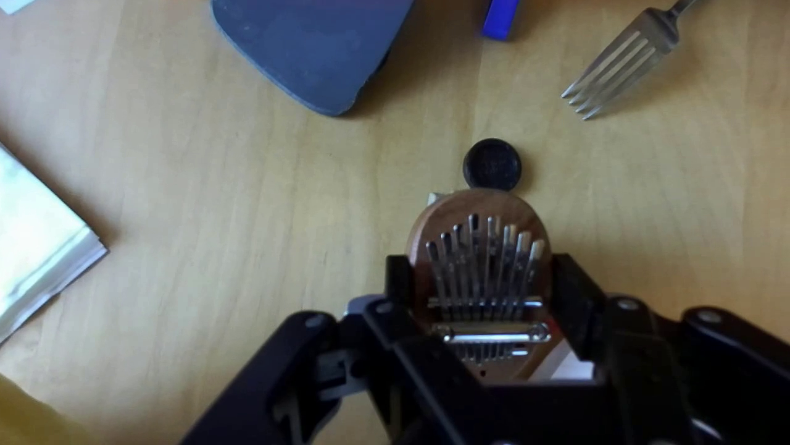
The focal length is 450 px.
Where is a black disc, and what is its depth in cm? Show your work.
Location: (490, 164)
Edge pixels: (464, 160), (521, 167)
Apparent span = √((521 - 464)² + (167 - 160)²) = 57 px
Actual span ≈ 3.2 cm
Distance from the camera = focal length × actual span / apparent span = 450 × 3.2 / 57 = 25.3 cm
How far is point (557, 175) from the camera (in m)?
0.259
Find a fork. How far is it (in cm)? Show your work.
Location: (630, 58)
Edge pixels: (616, 36), (649, 70)
Apparent span = √((649 - 616)² + (70 - 36)²) = 47 px
Actual span ≈ 2.6 cm
Distance from the camera = focal length × actual span / apparent span = 450 × 2.6 / 47 = 24.9 cm
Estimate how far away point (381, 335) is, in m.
0.111
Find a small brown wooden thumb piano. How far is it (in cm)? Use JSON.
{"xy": [487, 259], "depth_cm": 15.6}
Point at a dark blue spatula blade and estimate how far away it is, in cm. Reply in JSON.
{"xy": [318, 50], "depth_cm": 23.6}
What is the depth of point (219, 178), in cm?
23.2
